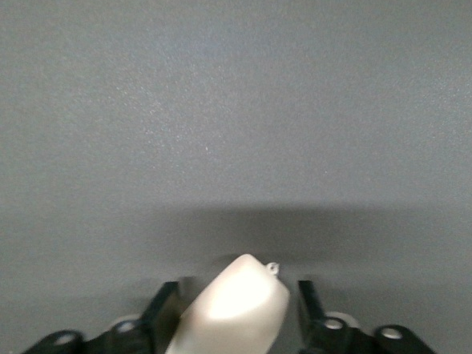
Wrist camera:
Q1. Give me the depth of the bun @ (228, 320). (Unit: centimeters) No need to be exact. Digits only.
A1. 13

